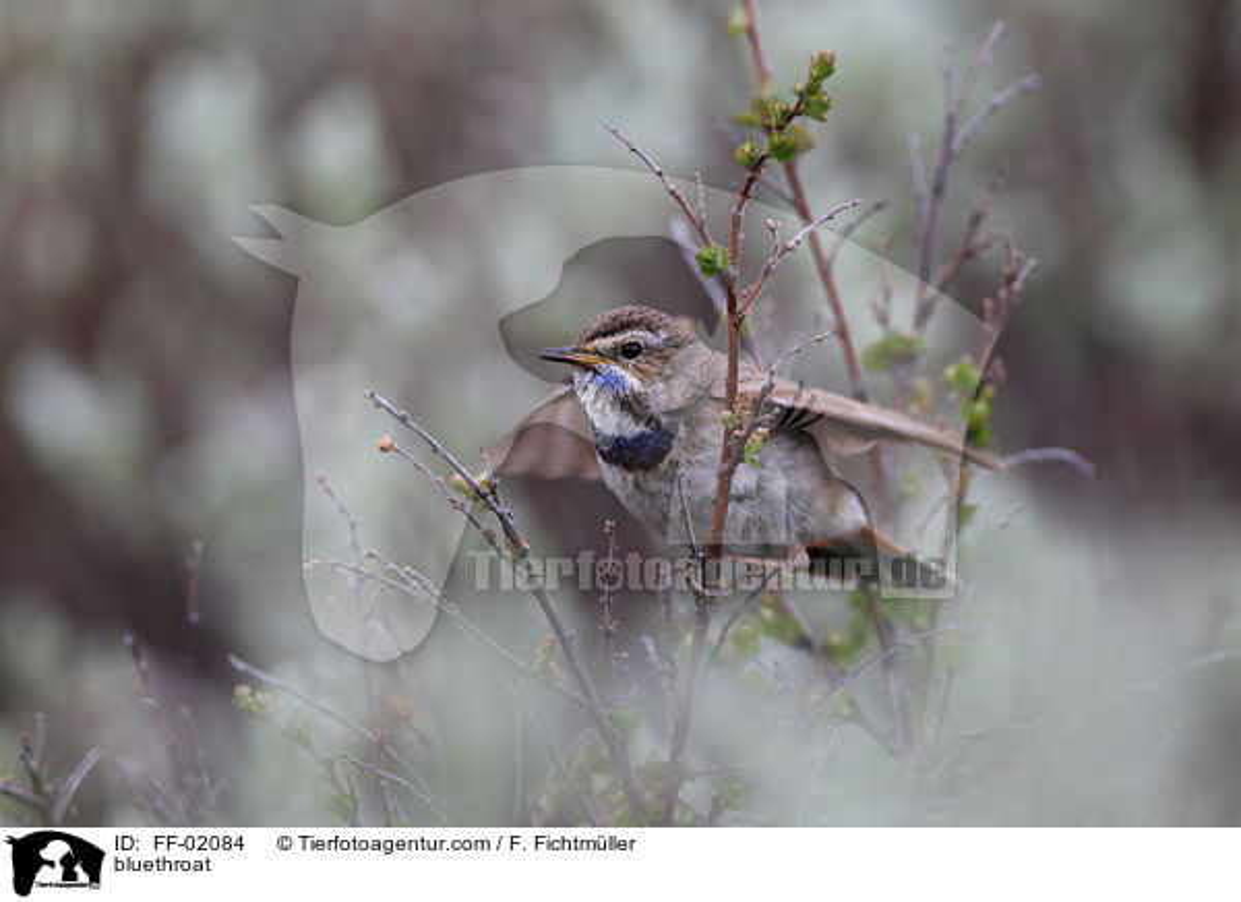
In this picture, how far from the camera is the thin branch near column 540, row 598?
14.4 inches

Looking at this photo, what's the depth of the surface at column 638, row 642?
15.4 inches

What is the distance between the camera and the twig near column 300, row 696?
15.0 inches

